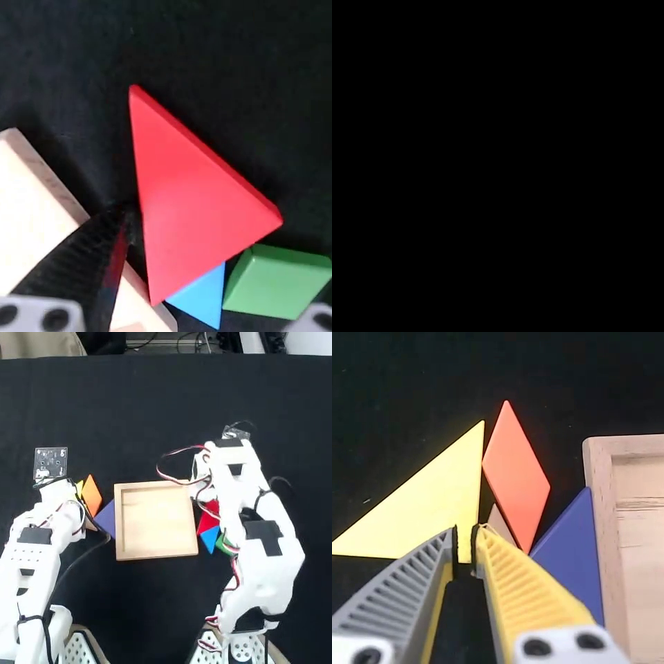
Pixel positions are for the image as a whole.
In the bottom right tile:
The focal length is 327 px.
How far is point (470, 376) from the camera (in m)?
0.167
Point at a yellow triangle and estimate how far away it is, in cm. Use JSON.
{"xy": [428, 505], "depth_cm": 15.4}
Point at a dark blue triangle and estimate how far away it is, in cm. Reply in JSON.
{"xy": [572, 549], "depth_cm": 15.1}
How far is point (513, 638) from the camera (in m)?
0.077
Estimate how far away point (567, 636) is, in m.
0.073
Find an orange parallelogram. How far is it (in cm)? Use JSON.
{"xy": [515, 477], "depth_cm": 15.7}
